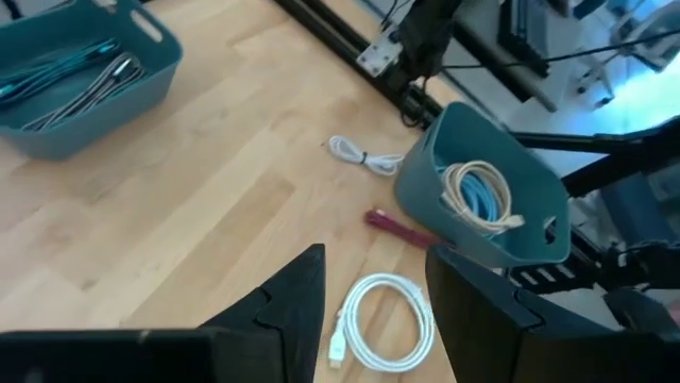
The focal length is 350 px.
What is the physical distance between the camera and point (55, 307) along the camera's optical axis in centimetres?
32.3

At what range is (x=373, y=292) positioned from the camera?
0.480m

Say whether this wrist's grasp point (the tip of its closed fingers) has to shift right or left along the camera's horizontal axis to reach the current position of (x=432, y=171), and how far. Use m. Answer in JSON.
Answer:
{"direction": "right", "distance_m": 0.116}

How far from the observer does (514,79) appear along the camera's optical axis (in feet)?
2.856

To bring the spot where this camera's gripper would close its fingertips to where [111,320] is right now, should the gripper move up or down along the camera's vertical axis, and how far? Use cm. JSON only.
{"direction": "down", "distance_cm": 10.6}

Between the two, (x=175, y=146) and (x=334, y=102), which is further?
(x=334, y=102)

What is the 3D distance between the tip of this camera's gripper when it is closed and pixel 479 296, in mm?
42

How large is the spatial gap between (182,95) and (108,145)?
0.119 m

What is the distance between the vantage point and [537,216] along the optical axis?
2.008ft

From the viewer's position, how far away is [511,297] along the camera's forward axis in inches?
2.74

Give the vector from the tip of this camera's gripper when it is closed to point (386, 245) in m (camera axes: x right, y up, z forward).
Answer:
(0.056, -0.057, 0.414)

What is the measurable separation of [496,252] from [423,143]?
8.23 inches

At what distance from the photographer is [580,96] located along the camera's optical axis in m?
3.330

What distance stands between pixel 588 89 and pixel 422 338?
4.023 metres

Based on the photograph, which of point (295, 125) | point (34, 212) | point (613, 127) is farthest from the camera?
point (613, 127)

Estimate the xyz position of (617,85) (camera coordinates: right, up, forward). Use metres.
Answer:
(2.809, 1.116, 3.474)

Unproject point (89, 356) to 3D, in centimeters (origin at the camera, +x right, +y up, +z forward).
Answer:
(-2.6, -1.7, 3.6)

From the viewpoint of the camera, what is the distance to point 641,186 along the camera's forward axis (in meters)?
2.083

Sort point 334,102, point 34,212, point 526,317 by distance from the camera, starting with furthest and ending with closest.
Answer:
point 334,102 → point 34,212 → point 526,317

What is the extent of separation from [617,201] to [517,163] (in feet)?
6.085

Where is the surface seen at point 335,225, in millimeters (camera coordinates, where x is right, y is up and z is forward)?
(-11, -43, 497)

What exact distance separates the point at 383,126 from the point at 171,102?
34.6cm

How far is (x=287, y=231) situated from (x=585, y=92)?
4.052 metres

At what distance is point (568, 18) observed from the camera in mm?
1123

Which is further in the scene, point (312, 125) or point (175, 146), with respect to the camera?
point (312, 125)

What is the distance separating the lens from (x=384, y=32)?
28.47 inches
